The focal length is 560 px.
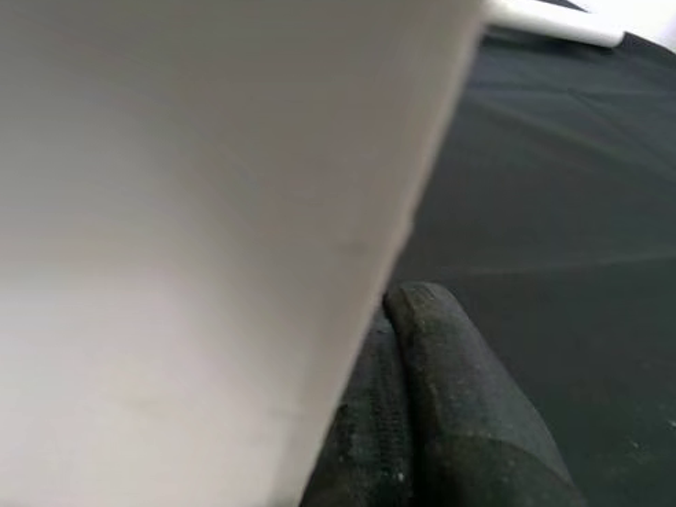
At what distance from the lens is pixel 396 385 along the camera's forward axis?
2.74 inches

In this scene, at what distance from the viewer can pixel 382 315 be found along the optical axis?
0.083 metres

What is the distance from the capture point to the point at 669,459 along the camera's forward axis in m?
0.208

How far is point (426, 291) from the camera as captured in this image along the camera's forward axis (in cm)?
8.7

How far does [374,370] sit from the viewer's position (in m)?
0.071

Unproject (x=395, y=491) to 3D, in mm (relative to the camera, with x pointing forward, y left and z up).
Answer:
(61, -6, -26)

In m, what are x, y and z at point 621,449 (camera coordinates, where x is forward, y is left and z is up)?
(0.208, -0.107, -0.074)

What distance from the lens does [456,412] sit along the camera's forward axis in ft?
0.207

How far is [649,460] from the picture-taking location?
20.6 cm

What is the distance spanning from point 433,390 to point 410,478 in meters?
0.010

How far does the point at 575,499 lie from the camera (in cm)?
6.2

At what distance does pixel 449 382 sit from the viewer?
0.218ft

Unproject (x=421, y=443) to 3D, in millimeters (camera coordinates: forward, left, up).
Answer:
(63, -9, -21)
